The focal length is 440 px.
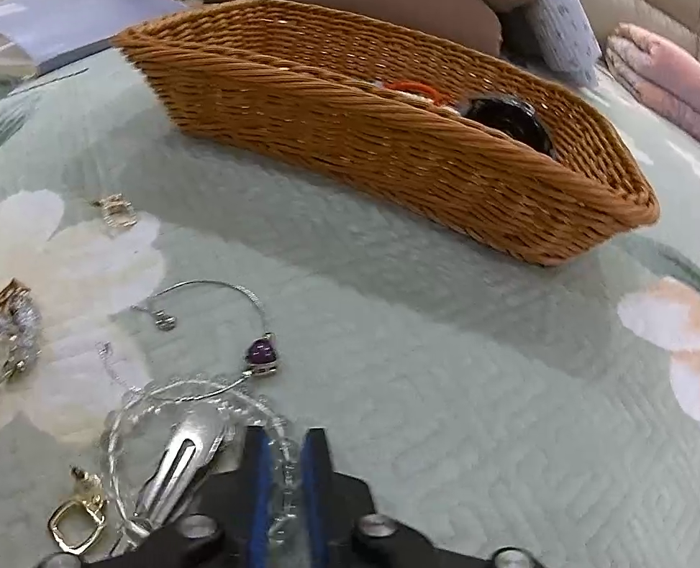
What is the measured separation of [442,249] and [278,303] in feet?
0.277

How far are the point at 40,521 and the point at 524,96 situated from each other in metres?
0.358

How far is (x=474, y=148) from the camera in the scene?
0.160 m

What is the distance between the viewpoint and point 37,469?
94 mm

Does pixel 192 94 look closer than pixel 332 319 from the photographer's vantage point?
No

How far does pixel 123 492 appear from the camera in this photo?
0.319 ft

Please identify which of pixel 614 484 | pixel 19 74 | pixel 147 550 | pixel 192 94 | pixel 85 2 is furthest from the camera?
pixel 85 2

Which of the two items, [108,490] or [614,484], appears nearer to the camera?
[108,490]

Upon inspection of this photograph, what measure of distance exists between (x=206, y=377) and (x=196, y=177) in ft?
0.375

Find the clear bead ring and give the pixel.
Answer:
(278, 428)

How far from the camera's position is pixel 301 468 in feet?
0.376

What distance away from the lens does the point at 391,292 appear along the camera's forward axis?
0.568 feet

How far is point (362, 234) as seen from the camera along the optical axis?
0.195 meters

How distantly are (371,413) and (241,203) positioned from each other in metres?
0.114

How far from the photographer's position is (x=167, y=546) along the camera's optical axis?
0.064 metres

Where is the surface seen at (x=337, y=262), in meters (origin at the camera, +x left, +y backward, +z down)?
(0.005, -0.179, -0.009)

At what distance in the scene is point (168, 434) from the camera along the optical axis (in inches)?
4.47

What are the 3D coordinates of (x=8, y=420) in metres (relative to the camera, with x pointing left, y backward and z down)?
(0.104, -0.101, 0.040)
